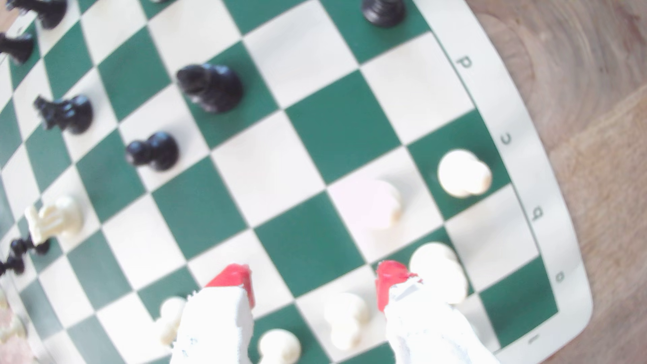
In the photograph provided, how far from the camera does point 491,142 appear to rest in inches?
6.70

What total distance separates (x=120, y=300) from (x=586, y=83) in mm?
262

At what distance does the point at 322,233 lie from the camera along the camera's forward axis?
17.5 cm

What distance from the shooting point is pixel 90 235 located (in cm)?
17.7

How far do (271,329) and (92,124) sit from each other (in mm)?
135

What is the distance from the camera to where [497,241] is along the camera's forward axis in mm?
174

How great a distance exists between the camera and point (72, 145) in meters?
0.173

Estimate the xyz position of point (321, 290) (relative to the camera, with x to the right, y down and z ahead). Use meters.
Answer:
(-0.008, 0.043, 0.177)

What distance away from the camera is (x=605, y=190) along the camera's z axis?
17.1cm

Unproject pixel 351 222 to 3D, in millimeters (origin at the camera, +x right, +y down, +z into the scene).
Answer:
(5, 14, 174)

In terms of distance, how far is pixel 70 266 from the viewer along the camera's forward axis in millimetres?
179

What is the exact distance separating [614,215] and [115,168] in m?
0.254

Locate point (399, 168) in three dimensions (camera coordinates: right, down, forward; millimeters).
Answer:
(25, -9, 172)

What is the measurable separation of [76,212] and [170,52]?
0.310 feet

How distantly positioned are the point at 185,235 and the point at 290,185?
5.4cm

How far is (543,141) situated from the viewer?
170 millimetres

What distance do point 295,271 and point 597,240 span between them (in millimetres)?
152

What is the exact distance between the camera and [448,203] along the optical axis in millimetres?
173
